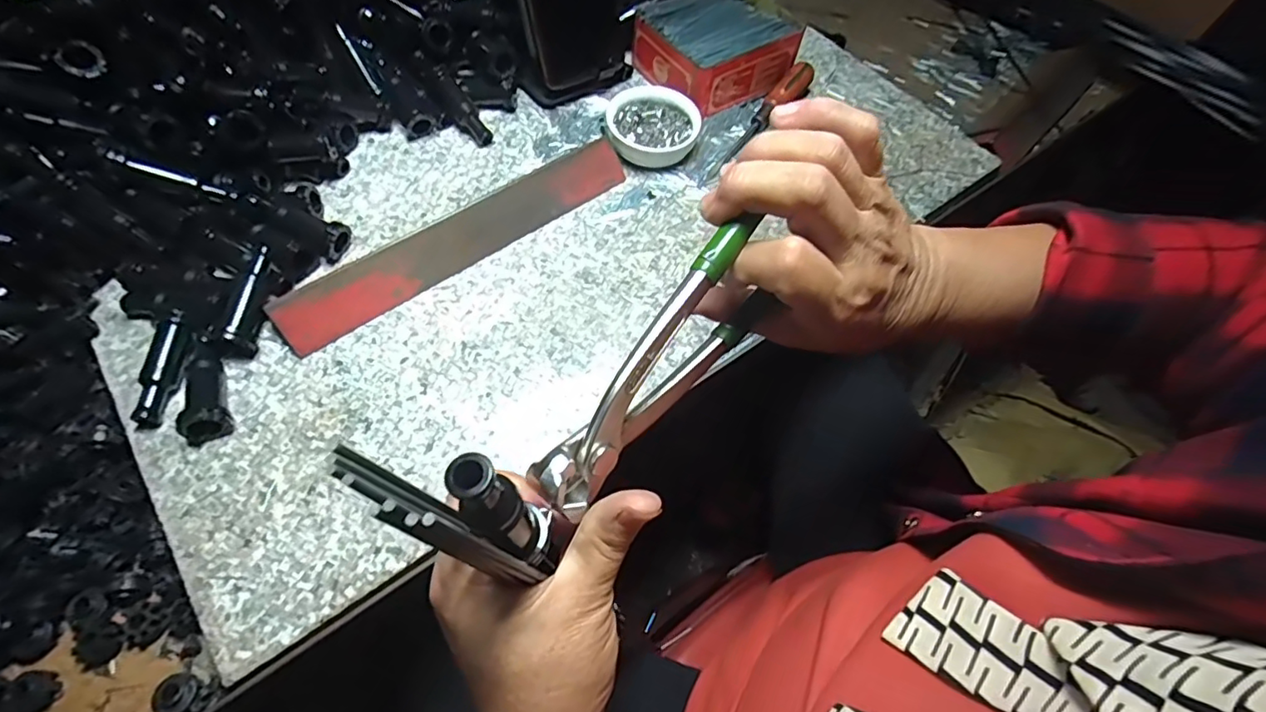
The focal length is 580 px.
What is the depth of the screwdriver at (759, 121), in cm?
47.9
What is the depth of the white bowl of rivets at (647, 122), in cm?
45.7
